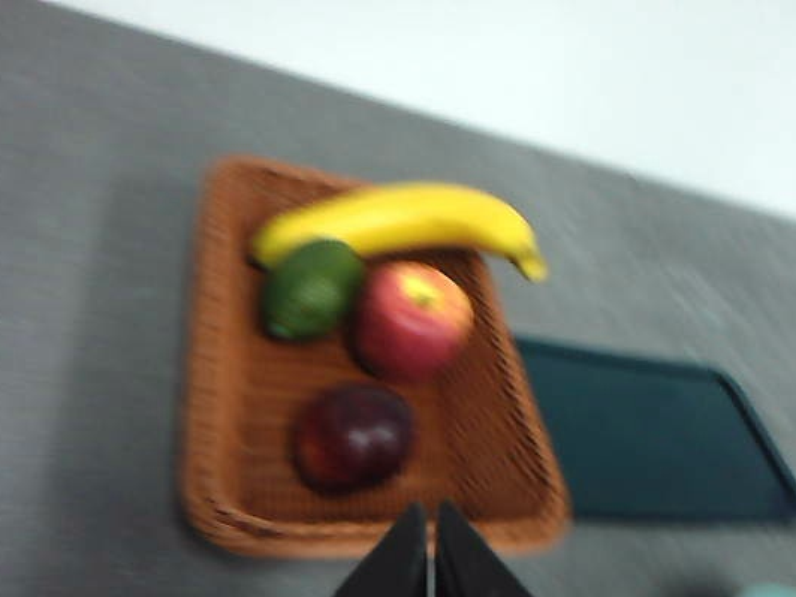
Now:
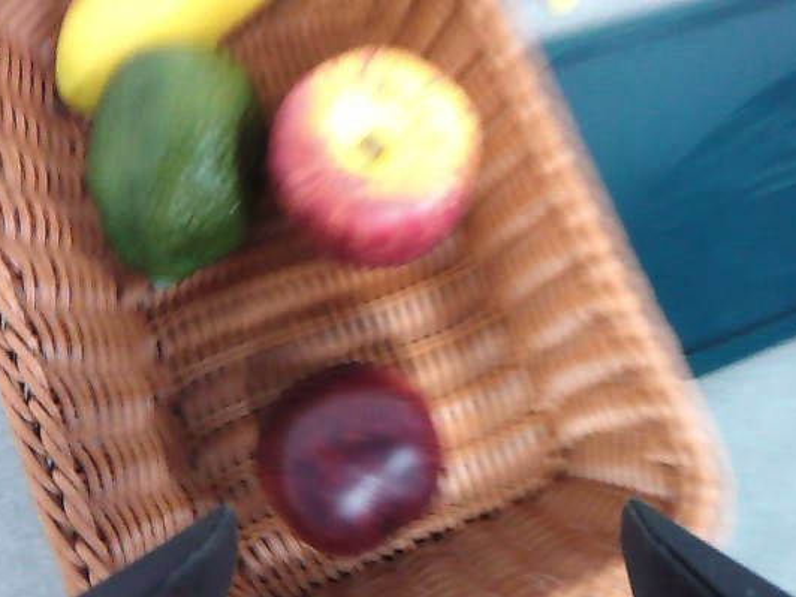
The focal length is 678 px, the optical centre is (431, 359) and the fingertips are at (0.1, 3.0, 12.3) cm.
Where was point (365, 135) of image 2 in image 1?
[421, 295]
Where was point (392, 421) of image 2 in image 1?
[390, 408]
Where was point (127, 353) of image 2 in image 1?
[244, 361]
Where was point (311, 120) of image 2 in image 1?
[397, 280]
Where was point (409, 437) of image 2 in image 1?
[396, 421]
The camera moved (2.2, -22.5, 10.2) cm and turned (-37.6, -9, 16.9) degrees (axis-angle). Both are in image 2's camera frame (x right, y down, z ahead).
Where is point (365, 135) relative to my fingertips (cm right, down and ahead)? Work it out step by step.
Match in image 1: (421, 295)
Lens distortion: small
With the camera's turn undone = (421, 295) rotated by (37.6, 9, -16.9) degrees = (437, -279)
Parallax in y = -279 − 135 = -414 px
Pixels from centre = -279 − 359 = -638 px
Depth = (focal length × move down − pixels from centre × move ahead) ÷ parallax = (678 × (-22.5) − (-638) × 10.2) ÷ (-414) = (-15255 − (-6507.6)) ÷ (-414) = -8747.4 ÷ (-414) = 21.1 cm
Right of the camera = (x − centre x) × depth ÷ focal length = (365 − 431) × 21.1 ÷ 678 = -2.1 cm
Down from the camera = (y − centre y) × depth ÷ focal length = (135 − 359) × 21.1 ÷ 678 = -7.0 cm
From the fingertips = (right, down, depth) − fingertips = (-2.1, -7.0, 21.1) − (0.1, 3.0, 12.3) = (-2.2, -10.0, 8.8) cm
Between the fingers? no
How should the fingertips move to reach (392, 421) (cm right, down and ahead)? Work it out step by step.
Match in image 1: (390, 408)
Lens distortion: small
With the camera's turn undone = (390, 408) rotated by (37.6, 9, -16.9) degrees = (444, -88)
Parallax in y = -88 − 421 = -509 px
Pixels from centre = -88 − 359 = -447 px
Depth = (focal length × move down − pixels from centre × move ahead) ÷ parallax = (678 × (-22.5) − (-447) × 10.2) ÷ (-509) = (-15255 − (-4559.4)) ÷ (-509) = -10695.6 ÷ (-509) = 21.0 cm
Right of the camera = (x − centre x) × depth ÷ focal length = (392 − 431) × 21.0 ÷ 678 = -1.2 cm
Down from the camera = (y − centre y) × depth ÷ focal length = (421 − 359) × 21.0 ÷ 678 = 1.9 cm
From the fingertips = (right, down, depth) − fingertips = (-1.2, 1.9, 21.0) − (0.1, 3.0, 12.3) = (-1.3, -1.1, 8.7) cm
Between the fingers? no
